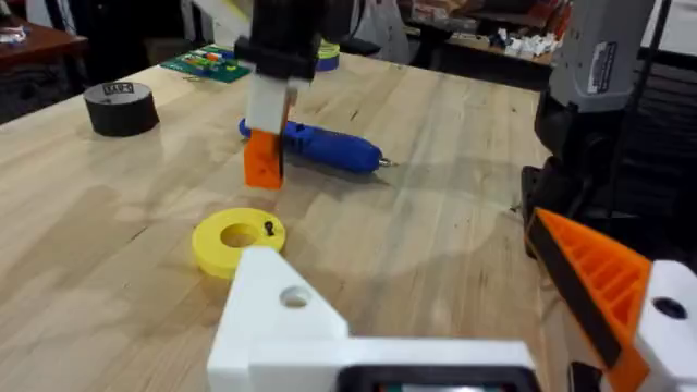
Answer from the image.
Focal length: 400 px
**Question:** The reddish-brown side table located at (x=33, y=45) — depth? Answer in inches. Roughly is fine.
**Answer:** 45 in.

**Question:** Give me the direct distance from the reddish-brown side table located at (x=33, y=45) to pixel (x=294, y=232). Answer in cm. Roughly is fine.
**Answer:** 121 cm.

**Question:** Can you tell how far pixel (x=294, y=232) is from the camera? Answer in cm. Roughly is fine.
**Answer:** 43 cm.

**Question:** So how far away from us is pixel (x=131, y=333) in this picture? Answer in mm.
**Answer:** 311 mm.

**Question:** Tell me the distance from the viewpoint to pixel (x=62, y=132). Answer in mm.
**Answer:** 552 mm.

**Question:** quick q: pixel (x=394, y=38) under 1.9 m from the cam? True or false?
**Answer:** True.

